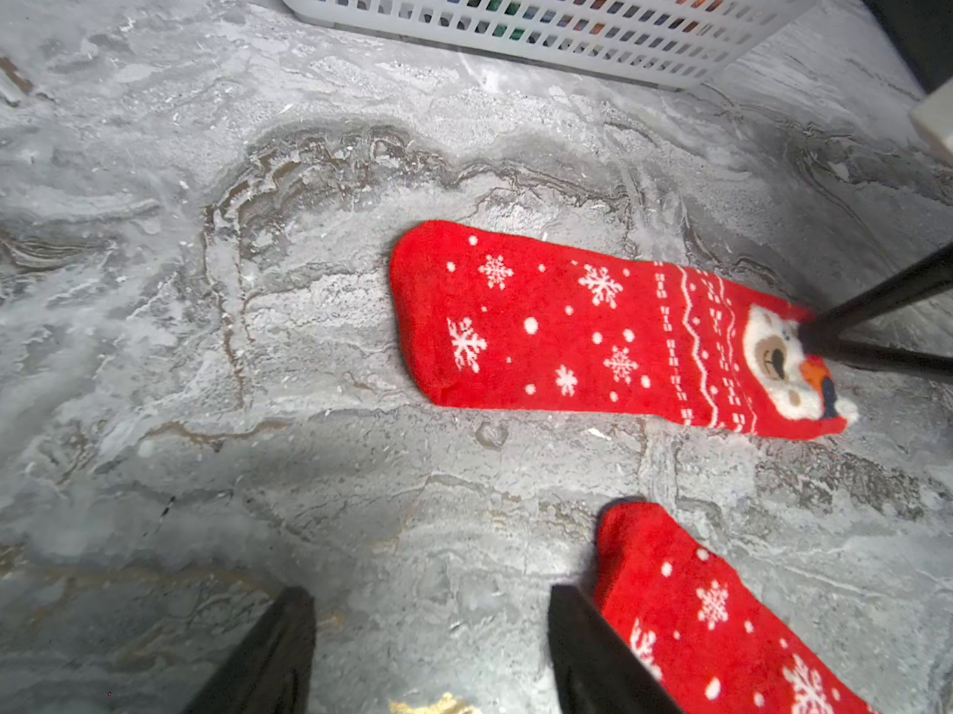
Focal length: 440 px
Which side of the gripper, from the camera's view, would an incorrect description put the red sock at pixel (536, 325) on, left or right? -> left
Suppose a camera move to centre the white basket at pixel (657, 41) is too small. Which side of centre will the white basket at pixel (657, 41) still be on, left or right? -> right
